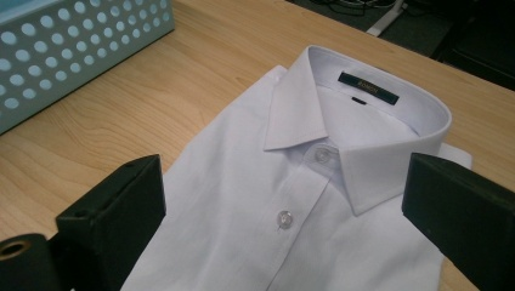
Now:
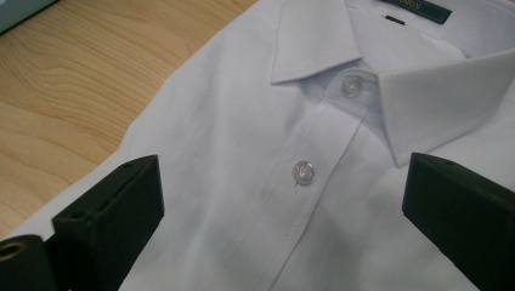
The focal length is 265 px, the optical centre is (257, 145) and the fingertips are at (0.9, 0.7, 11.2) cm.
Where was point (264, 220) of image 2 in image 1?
[255, 253]
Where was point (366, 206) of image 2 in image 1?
[331, 244]
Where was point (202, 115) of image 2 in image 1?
[212, 173]
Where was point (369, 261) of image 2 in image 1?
[332, 286]
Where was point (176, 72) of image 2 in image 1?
[194, 137]
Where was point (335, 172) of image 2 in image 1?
[308, 219]
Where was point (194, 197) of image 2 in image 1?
[205, 235]
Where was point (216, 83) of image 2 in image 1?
[223, 148]
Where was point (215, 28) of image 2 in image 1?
[223, 100]
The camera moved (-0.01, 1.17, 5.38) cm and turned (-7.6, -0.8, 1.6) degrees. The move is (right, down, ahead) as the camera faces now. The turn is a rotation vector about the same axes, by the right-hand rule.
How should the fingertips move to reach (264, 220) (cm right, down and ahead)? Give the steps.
Match in image 1: (255, 253)
Lens distortion: small
Corrected for the turn = (255, 253) rotated by (7.6, 0.8, -1.6) degrees = (261, 214)
Disparity in y = 214 − 220 = -6 px, too small to triangulate
Depth by eye ≈ 11.6 cm
Right of the camera = (x − centre x) × depth ÷ focal length = (264 − 257) × 11.6 ÷ 265 = 0.3 cm
Down from the camera = (y − centre y) × depth ÷ focal length = (220 − 145) × 11.6 ÷ 265 = 3.3 cm
From the fingertips = (right, down, depth) − fingertips = (0.3, 3.3, 11.6) − (0.9, 0.7, 11.2) = (-0.6, 2.6, 0.4) cm
If I closed now, would that point be between the fingertips? no
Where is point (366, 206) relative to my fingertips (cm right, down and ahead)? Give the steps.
Match in image 1: (331, 244)
Lens distortion: small
Corrected for the turn = (331, 244) rotated by (7.6, 0.8, -1.6) degrees = (334, 204)
Disparity in x = 334 − 366 = -32 px
Pixels from centre = 334 − 257 = 77 px
Depth = (focal length × move right − pixels from centre × move ahead) ÷ disparity = (265 × (-0.01) − 77 × 5.38) ÷ (-32) = (-2.65 − 414.26) ÷ (-32) = -416.91 ÷ (-32) = 13.0 cm
Right of the camera = (x − centre x) × depth ÷ focal length = (366 − 257) × 13.0 ÷ 265 = 5.3 cm
Down from the camera = (y − centre y) × depth ÷ focal length = (206 − 145) × 13.0 ÷ 265 = 3.0 cm
From the fingertips = (right, down, depth) − fingertips = (5.3, 3.0, 13.0) − (0.9, 0.7, 11.2) = (4.4, 2.3, 1.8) cm
If I closed now, would that point be between the fingertips? no
